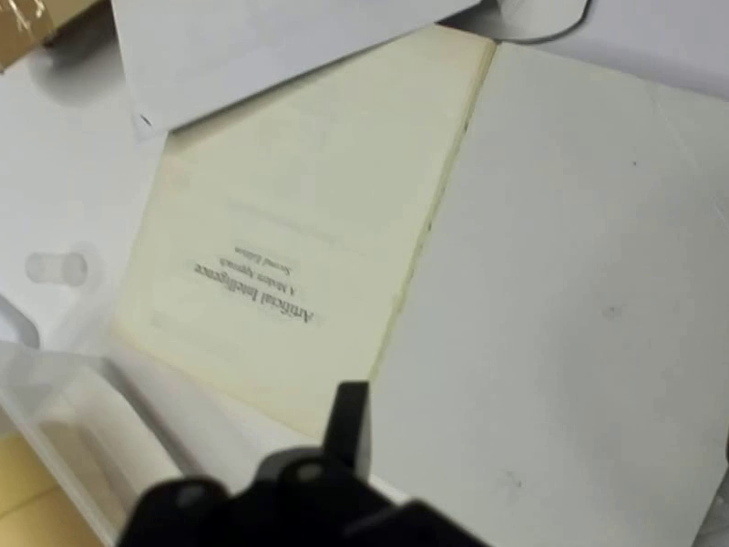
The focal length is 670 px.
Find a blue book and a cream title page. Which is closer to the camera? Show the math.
Blue book: at (609, 227), depth ≈ 32.4 cm
Cream title page: at (272, 227), depth ≈ 39.2 cm
Depths: 32.4 < 39.2
Closer to the camera: blue book
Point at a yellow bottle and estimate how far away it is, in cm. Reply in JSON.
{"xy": [25, 537], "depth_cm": 39.7}
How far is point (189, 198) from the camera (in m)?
0.41
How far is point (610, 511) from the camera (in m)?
0.32
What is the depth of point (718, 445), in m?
0.30
